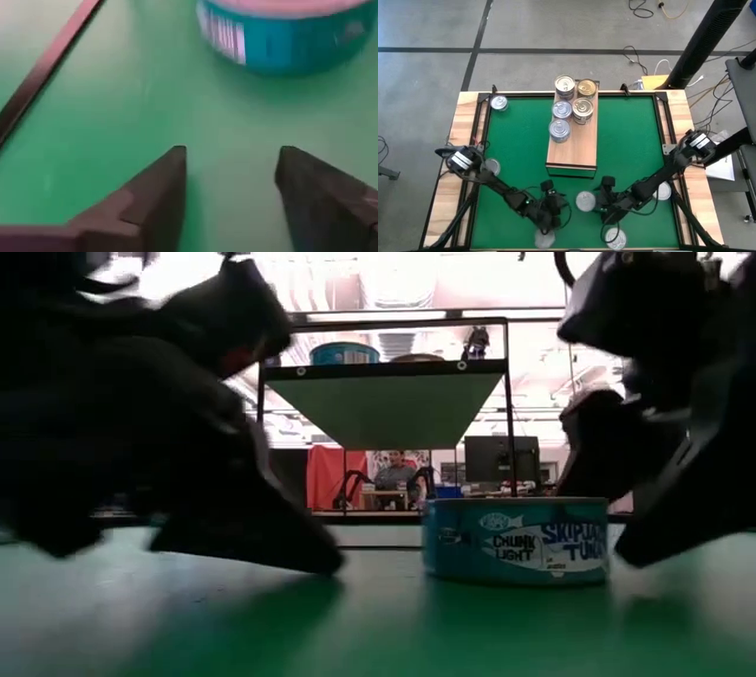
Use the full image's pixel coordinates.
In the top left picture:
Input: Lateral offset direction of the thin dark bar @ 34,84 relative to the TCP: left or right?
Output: left
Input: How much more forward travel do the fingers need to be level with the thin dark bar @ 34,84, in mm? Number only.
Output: 44
